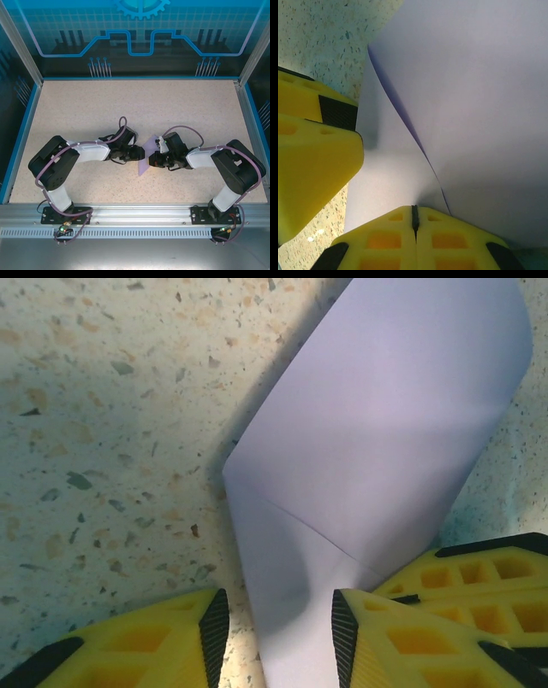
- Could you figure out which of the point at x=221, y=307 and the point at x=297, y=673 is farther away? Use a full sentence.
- Between the point at x=221, y=307 and the point at x=297, y=673, the one lying at greater depth is the point at x=297, y=673.
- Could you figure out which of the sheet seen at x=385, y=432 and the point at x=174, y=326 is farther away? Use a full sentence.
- Between the sheet seen at x=385, y=432 and the point at x=174, y=326, the one lying at greater depth is the sheet seen at x=385, y=432.
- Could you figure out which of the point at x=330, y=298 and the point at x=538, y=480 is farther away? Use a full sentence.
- Between the point at x=330, y=298 and the point at x=538, y=480, the one lying at greater depth is the point at x=538, y=480.
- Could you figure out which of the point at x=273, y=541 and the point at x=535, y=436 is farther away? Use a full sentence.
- Between the point at x=273, y=541 and the point at x=535, y=436, the one lying at greater depth is the point at x=535, y=436.
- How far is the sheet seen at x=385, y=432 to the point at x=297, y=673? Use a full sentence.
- The sheet seen at x=385, y=432 and the point at x=297, y=673 are 3.5 inches apart.
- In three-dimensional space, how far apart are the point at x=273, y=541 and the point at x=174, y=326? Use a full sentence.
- Between the point at x=273, y=541 and the point at x=174, y=326, the distance is 2.5 inches.
